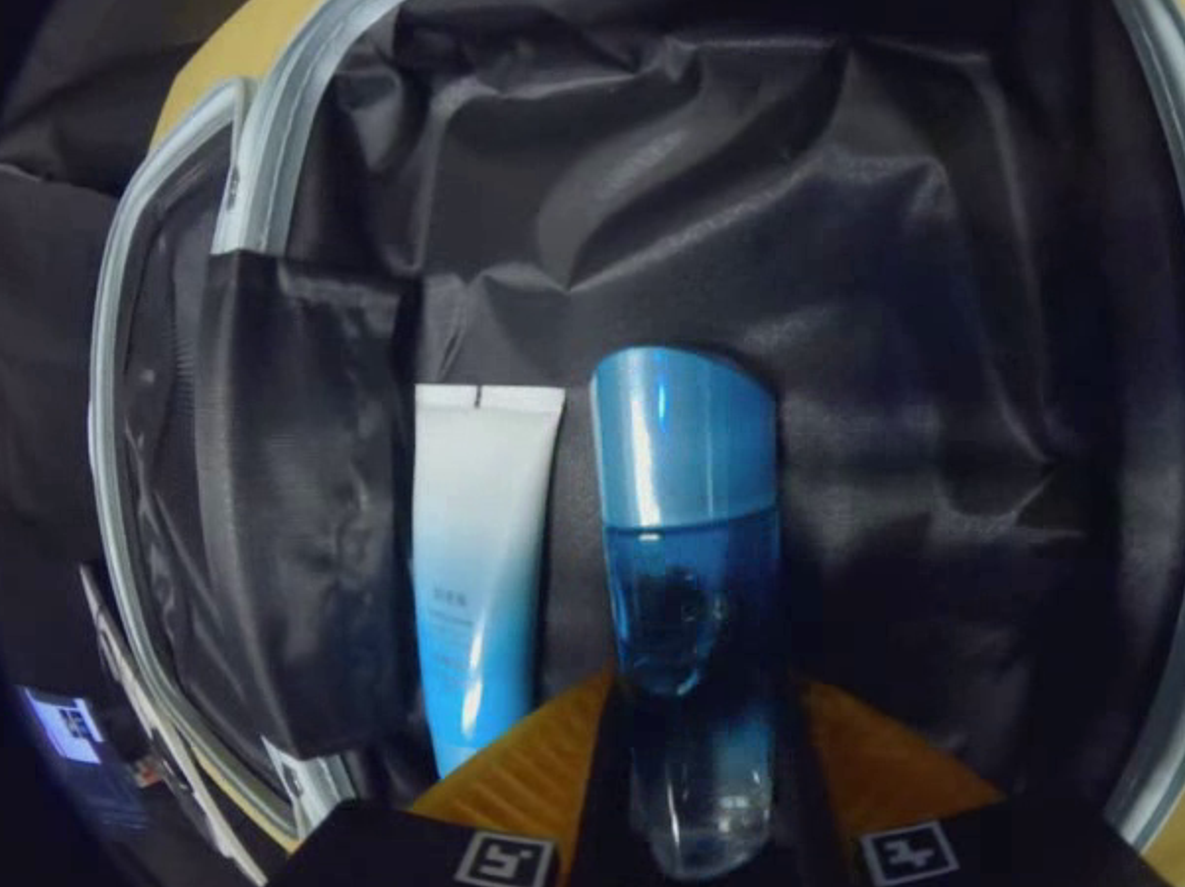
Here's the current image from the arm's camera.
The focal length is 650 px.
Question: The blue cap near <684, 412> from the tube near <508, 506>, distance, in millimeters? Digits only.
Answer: 63

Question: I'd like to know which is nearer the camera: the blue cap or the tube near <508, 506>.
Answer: blue cap

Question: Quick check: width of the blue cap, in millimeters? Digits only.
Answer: 37

